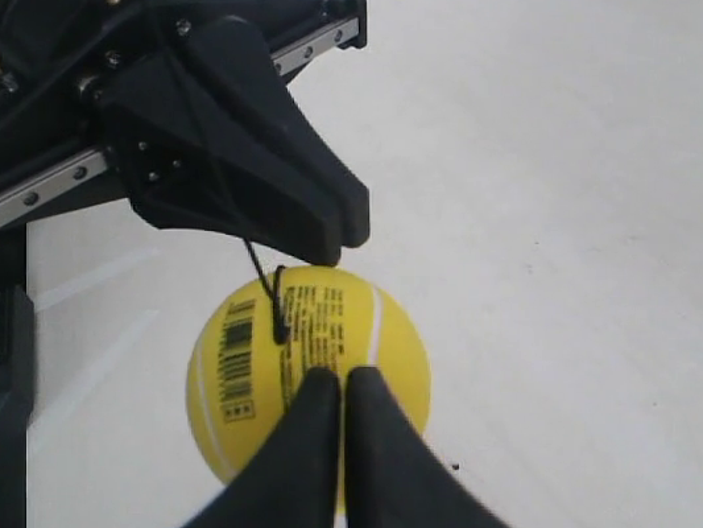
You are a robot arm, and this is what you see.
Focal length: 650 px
Input: Depth reading at the spot at (430,50) in centimeters?
Output: 67.5 cm
Input: The spot at (430,50) and the spot at (500,326): distance in centimeters?
Output: 39.5 cm
Input: From the camera, how far is the spot at (98,284) in centimeters?
Output: 50.6 cm
